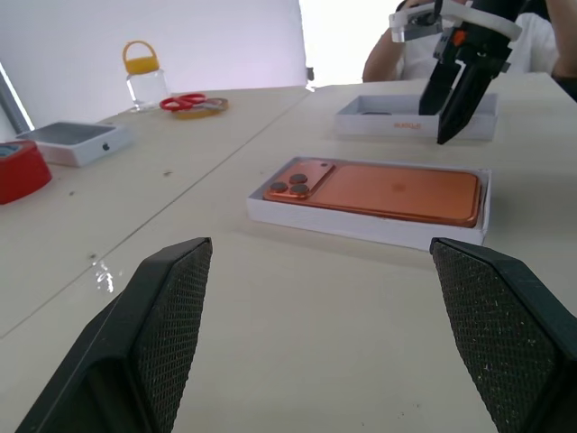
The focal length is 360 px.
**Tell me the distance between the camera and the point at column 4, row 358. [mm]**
Roughly 212 mm.

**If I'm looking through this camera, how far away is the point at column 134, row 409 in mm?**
Approximately 61 mm.

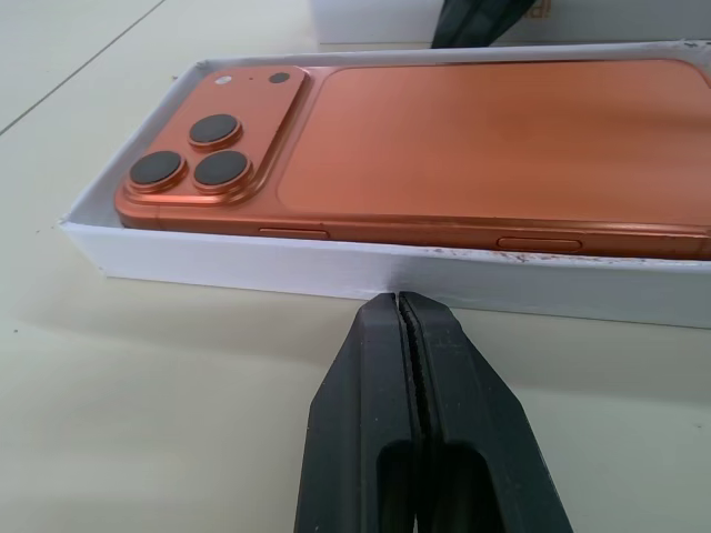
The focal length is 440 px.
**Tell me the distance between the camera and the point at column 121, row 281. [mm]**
Roughly 131 mm.

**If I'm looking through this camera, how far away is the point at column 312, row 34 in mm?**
Approximately 237 mm.

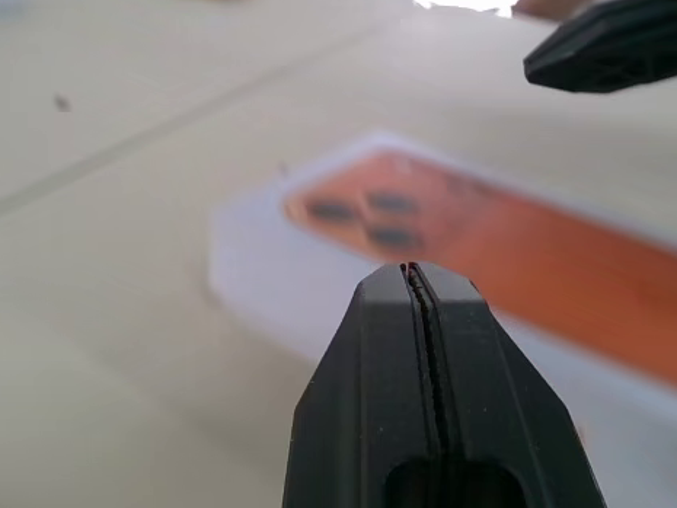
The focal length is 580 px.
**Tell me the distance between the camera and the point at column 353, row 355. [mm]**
Roughly 70 mm.

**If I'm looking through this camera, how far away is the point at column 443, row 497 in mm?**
Approximately 60 mm.

